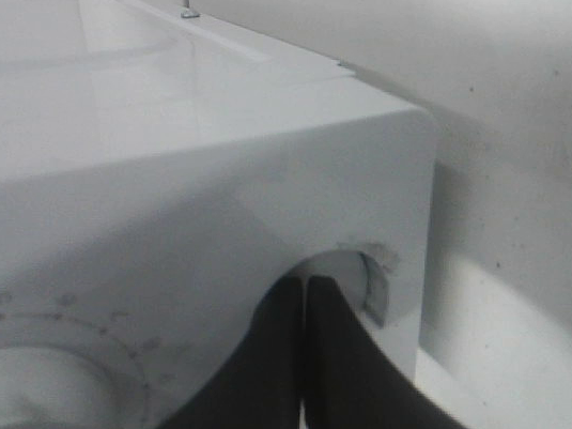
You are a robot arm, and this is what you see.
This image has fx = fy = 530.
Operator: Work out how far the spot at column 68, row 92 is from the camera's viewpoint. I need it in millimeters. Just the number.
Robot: 117
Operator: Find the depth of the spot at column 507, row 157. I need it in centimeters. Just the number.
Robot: 12
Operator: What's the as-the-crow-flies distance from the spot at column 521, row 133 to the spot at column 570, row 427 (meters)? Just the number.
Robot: 0.07
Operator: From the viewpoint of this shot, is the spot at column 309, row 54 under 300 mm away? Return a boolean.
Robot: True
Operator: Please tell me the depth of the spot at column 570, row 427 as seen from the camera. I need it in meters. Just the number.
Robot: 0.12
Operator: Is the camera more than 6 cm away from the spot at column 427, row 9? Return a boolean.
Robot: True
